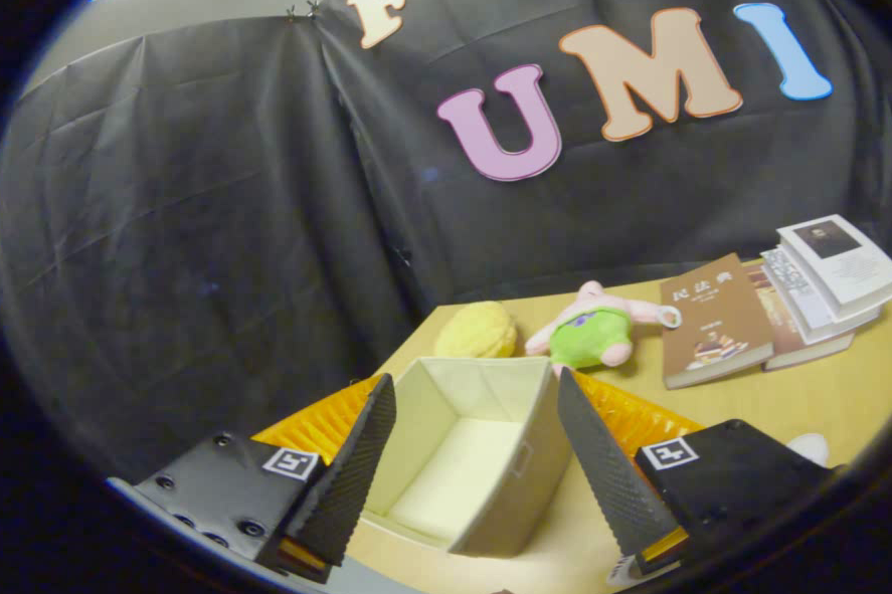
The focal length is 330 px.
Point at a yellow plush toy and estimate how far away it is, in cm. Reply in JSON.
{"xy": [481, 334], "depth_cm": 58.7}
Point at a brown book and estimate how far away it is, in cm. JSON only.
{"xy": [717, 344], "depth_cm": 35.1}
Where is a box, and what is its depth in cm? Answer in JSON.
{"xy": [476, 456], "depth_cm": 38.6}
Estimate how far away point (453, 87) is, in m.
0.81
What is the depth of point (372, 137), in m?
0.95
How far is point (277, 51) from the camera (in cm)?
77.4
